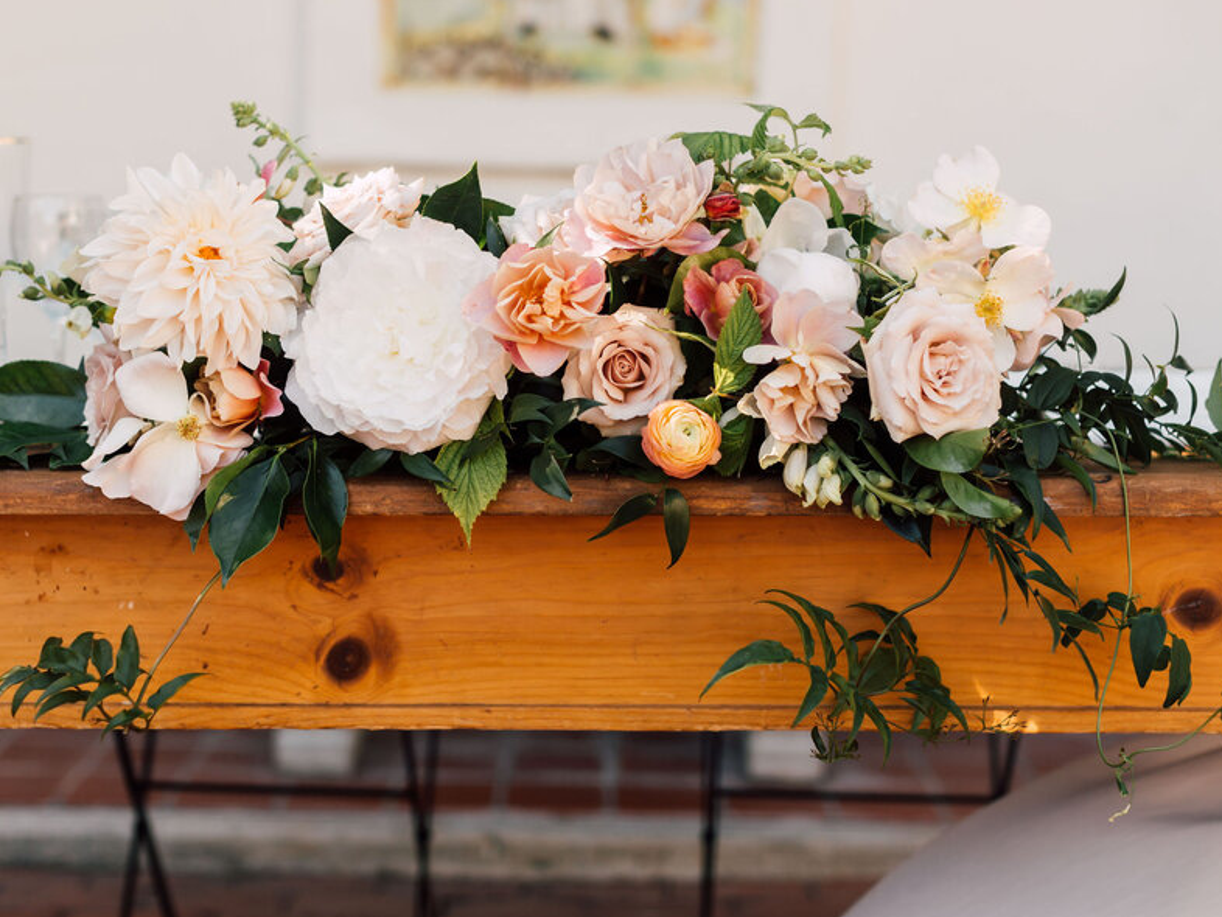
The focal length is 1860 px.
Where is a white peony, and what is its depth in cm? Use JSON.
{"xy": [397, 341], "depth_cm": 111.1}
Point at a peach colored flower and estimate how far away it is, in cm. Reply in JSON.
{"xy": [160, 440], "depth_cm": 113.3}
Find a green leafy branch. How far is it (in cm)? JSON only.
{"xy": [87, 681], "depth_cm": 113.8}
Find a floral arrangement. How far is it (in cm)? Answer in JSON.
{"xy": [608, 375], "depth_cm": 114.3}
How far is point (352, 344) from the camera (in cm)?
111.1
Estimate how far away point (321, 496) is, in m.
1.12
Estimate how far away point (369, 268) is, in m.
1.12
